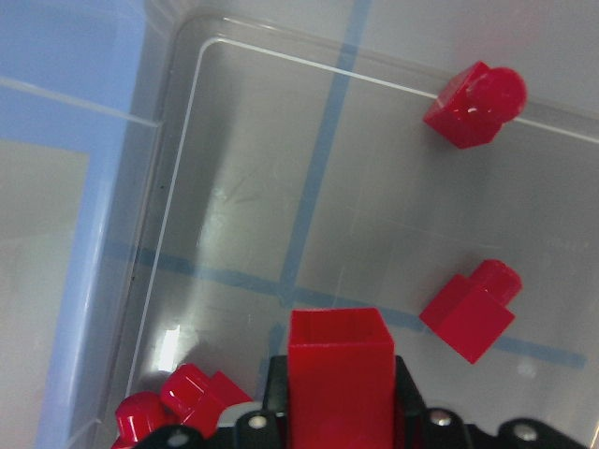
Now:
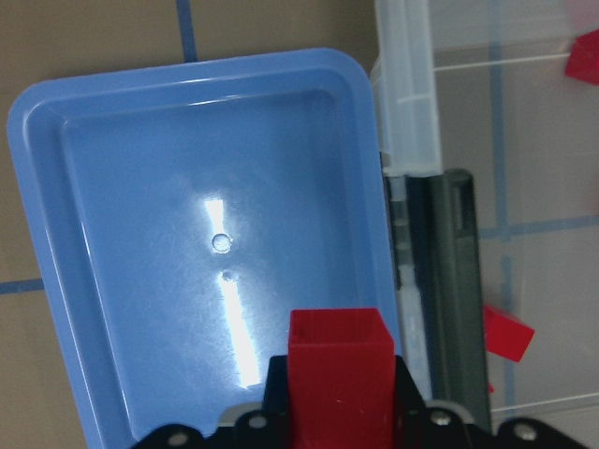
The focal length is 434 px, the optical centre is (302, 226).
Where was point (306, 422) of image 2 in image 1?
moved
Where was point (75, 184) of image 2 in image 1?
out of view
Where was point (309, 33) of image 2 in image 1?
out of view
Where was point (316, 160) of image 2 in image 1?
hidden
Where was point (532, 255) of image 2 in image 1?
hidden
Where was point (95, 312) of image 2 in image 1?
out of view
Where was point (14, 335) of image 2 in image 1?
out of view
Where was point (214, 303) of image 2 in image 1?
out of view
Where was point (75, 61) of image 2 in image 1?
out of view
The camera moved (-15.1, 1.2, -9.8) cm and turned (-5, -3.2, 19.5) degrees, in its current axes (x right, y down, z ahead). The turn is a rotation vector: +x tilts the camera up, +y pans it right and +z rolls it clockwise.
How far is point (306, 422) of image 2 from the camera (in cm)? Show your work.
Match in image 1: it moved, so can't triangulate
Depth ~ 13.0 cm
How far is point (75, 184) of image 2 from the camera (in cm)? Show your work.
Match in image 1: out of view, so can't triangulate
Depth ~ 34.6 cm
